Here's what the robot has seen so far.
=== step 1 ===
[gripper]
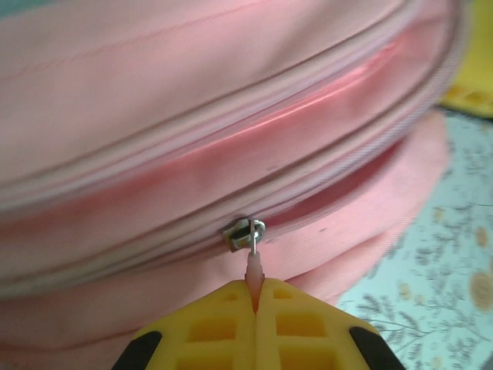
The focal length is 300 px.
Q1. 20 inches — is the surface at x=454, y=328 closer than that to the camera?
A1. yes

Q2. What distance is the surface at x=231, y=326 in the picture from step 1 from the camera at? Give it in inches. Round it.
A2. 3 inches

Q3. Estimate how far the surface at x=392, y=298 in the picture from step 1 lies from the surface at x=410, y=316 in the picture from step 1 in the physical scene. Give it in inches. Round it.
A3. 1 inch

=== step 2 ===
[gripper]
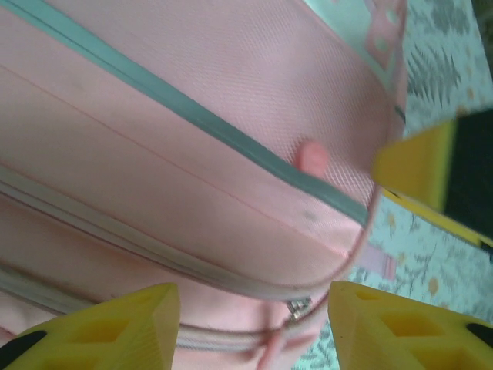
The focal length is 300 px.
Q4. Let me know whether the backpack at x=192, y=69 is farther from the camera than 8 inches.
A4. no

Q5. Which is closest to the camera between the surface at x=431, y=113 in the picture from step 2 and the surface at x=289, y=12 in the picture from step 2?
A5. the surface at x=289, y=12 in the picture from step 2

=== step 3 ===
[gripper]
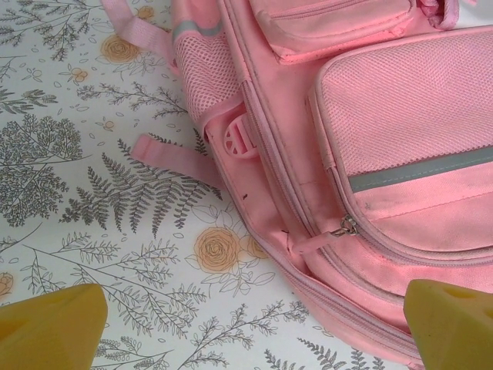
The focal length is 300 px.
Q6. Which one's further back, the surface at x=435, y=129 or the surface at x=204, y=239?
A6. the surface at x=204, y=239

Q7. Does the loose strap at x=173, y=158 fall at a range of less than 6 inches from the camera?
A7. no

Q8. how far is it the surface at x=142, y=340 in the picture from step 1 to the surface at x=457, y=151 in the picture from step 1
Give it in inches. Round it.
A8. 15 inches

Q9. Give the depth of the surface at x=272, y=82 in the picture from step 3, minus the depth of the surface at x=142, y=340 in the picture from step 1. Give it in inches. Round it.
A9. 6 inches

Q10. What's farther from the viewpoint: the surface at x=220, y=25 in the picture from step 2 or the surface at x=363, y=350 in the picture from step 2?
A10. the surface at x=220, y=25 in the picture from step 2

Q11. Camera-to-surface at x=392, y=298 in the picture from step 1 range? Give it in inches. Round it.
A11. 10 inches

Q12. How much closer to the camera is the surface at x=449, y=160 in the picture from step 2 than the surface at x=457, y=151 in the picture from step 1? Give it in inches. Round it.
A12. 9 inches

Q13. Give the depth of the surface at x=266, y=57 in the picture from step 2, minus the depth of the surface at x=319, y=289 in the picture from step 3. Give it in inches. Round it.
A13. -2 inches

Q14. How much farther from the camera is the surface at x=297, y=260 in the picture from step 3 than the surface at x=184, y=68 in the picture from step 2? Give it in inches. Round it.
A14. 3 inches

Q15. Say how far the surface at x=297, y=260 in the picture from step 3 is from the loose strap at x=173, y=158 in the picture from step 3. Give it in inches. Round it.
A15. 6 inches

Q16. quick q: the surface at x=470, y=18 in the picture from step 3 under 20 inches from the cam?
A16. yes

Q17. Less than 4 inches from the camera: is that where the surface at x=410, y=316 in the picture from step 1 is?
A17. no

